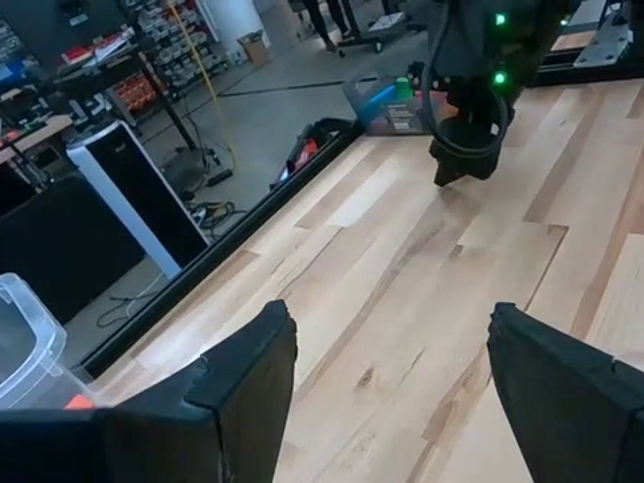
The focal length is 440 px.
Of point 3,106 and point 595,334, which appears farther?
point 3,106

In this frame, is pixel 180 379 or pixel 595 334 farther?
pixel 595 334

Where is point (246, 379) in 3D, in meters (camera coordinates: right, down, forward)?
(-0.012, 0.022, 0.069)

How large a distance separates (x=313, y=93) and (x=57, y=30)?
1.939 meters

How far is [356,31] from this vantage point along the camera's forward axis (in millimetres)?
4385

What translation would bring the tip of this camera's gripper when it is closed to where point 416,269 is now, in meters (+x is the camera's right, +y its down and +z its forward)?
(0.069, 0.005, 0.288)

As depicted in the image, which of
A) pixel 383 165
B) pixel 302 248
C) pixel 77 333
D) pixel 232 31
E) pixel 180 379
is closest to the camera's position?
pixel 180 379

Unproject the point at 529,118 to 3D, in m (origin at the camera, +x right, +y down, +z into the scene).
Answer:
(0.255, -0.151, 0.516)

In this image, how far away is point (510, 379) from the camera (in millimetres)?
88

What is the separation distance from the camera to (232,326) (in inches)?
17.29

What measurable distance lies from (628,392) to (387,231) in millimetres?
402

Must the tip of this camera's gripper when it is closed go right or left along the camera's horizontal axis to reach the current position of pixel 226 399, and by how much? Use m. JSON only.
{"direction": "left", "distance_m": 0.032}

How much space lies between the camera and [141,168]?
1209mm

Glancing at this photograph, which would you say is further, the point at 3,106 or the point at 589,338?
the point at 3,106

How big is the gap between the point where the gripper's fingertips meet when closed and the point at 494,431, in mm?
195

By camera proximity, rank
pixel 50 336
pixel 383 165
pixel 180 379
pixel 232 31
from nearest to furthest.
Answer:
pixel 180 379 → pixel 50 336 → pixel 383 165 → pixel 232 31

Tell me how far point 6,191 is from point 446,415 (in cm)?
303.0

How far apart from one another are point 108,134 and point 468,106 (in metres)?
1.017

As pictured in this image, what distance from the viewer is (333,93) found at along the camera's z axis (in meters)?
3.712

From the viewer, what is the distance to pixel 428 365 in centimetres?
31.1

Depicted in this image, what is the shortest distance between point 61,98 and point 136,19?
2.335 feet

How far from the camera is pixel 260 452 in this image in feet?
0.257

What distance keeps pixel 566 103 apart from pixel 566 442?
547 mm

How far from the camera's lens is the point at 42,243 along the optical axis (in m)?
2.375

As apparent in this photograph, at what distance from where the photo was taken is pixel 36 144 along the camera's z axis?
2.518m

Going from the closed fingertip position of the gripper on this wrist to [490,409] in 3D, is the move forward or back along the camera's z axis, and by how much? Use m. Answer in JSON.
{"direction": "forward", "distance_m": 0.158}

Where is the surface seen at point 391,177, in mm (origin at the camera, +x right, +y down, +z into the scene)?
(87, -80, 542)
